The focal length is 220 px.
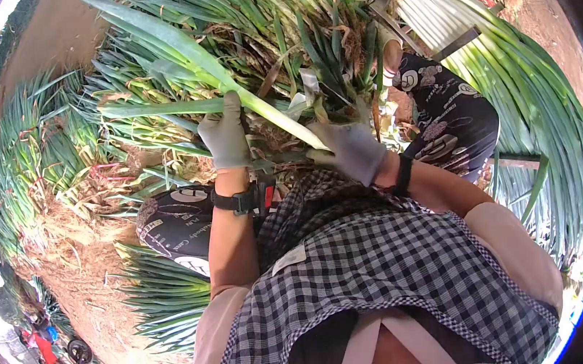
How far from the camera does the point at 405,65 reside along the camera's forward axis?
0.512 m

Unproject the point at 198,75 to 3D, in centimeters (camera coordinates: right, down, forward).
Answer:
(-14.4, -17.0, 30.0)

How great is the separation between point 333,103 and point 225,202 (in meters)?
0.431

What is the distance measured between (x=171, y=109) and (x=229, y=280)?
297 mm

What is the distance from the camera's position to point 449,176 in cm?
29.3

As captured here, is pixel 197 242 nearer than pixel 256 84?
Yes

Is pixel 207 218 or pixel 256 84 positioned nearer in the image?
pixel 207 218

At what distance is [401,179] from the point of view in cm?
38.9

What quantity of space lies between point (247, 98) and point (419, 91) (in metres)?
0.453

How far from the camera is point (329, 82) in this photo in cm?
57.7

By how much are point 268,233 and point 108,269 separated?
4.096 ft

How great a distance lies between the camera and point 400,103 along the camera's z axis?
0.717 meters

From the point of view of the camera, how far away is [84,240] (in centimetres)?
92.7

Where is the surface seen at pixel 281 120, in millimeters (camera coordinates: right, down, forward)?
(-14, -93, 330)

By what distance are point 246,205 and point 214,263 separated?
4.57 inches

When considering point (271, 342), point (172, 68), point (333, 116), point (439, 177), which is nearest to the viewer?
point (271, 342)

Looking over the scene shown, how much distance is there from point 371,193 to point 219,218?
10.51 inches

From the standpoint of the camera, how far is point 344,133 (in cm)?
31.6

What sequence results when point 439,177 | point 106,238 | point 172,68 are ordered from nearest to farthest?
point 439,177 → point 172,68 → point 106,238

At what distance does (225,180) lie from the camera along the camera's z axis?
12.76 inches

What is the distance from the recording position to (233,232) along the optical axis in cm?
33.6

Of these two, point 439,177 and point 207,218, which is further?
point 207,218

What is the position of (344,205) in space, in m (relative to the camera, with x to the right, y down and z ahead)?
(0.095, 0.042, 0.386)
